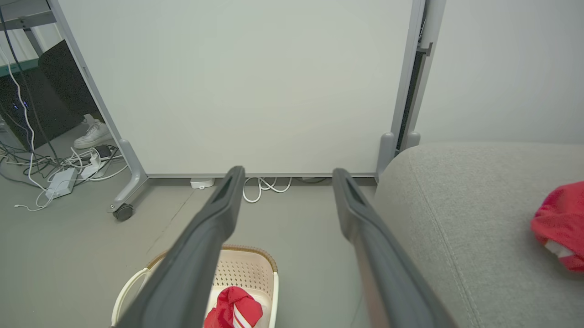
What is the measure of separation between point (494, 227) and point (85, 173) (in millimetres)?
1505

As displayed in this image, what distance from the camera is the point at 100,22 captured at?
0.603m

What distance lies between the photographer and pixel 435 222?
0.978 ft

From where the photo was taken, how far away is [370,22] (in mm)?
552

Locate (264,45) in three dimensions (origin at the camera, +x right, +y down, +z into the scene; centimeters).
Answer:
(-6.8, -32.0, 60.5)

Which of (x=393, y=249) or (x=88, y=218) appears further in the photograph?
(x=88, y=218)

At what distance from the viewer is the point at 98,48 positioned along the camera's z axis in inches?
25.33

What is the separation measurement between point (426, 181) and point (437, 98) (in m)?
0.416

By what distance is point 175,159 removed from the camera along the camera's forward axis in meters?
0.859

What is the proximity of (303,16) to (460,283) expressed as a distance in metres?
0.619

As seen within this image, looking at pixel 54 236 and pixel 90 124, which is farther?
pixel 90 124

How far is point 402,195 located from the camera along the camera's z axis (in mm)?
386

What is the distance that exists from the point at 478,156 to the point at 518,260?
0.216 meters

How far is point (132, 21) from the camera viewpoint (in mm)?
596

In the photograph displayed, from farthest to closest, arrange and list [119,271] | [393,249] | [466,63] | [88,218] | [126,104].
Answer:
[88,218]
[126,104]
[119,271]
[466,63]
[393,249]

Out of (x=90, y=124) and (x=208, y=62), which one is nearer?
(x=208, y=62)

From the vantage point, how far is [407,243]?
1.063 feet

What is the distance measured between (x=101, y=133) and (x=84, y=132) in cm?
28.0

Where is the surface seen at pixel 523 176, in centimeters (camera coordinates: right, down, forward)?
(34.9, 2.1, 31.5)

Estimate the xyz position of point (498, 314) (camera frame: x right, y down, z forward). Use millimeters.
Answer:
(194, 142, 192)

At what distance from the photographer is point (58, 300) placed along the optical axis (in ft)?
1.871

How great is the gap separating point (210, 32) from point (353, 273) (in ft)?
2.487

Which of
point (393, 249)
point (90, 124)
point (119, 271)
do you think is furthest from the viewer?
point (90, 124)
